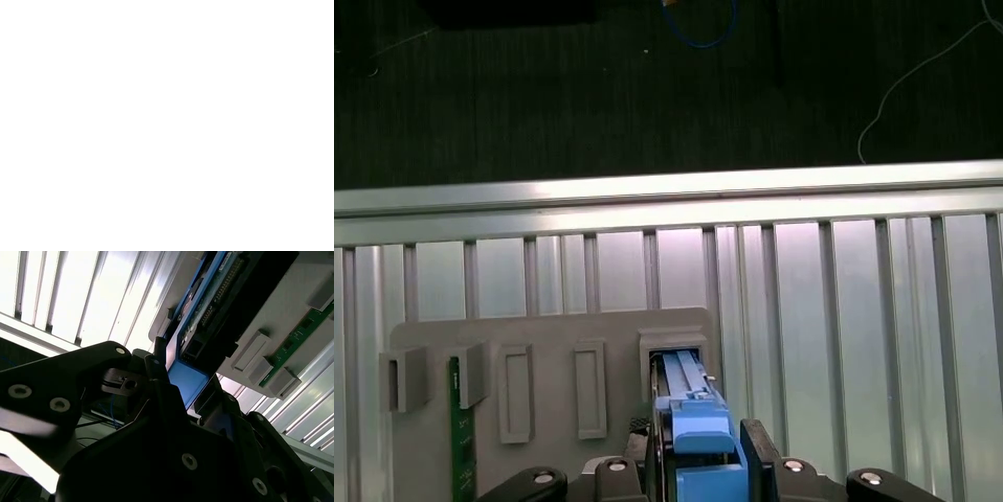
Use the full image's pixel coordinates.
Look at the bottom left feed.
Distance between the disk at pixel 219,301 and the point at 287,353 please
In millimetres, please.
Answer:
My estimate is 185mm.
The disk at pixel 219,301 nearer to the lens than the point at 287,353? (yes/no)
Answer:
yes
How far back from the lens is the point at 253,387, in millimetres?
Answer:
It's 291mm away.
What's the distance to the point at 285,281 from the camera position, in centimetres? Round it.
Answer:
Somewhere near 22cm.
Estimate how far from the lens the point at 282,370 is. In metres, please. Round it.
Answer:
Its depth is about 0.27m.
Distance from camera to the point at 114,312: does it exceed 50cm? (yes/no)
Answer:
no
